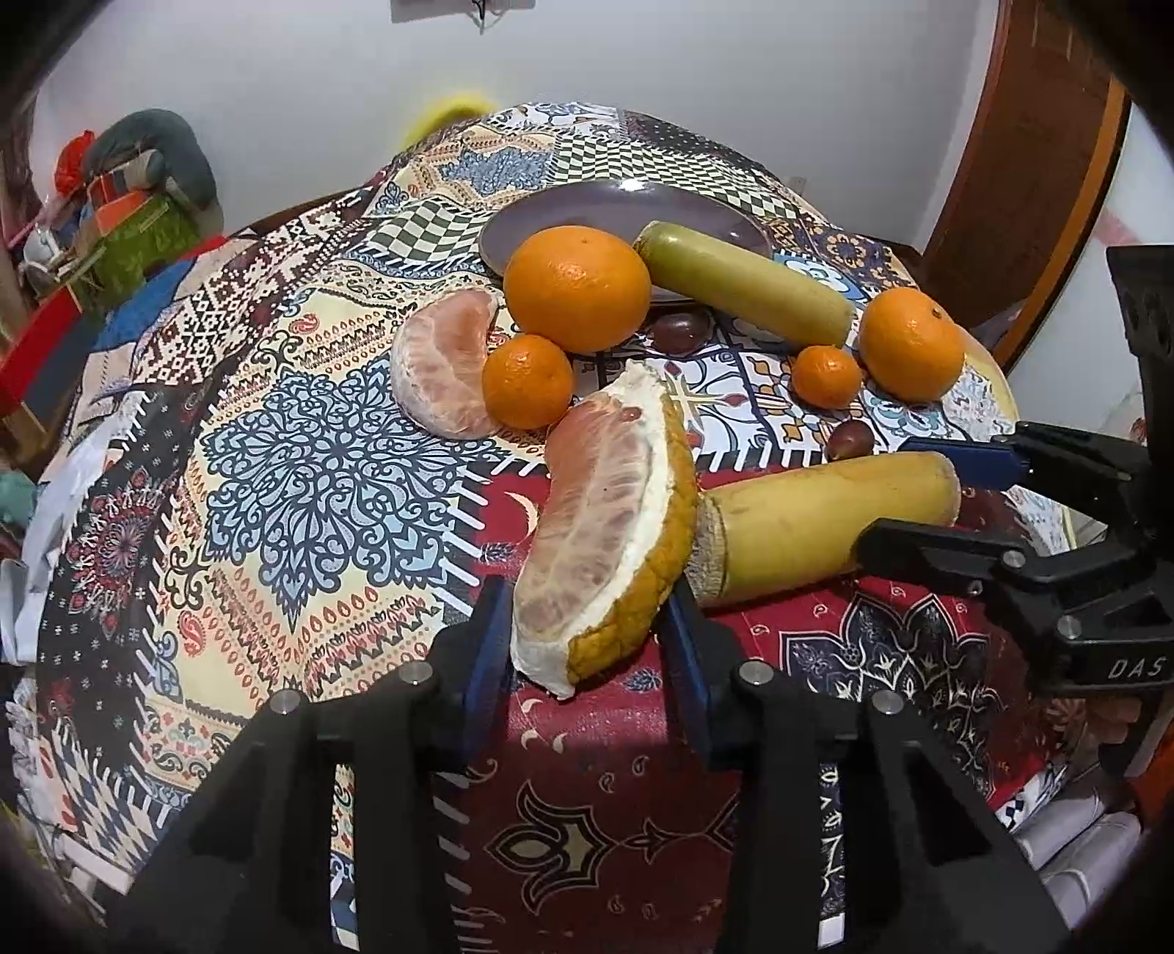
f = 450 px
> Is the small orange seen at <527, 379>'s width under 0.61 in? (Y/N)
N
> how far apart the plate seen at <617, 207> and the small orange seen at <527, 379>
It comes to 8.9 in.
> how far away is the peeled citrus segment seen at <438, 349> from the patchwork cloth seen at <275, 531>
roughly 3.9 in
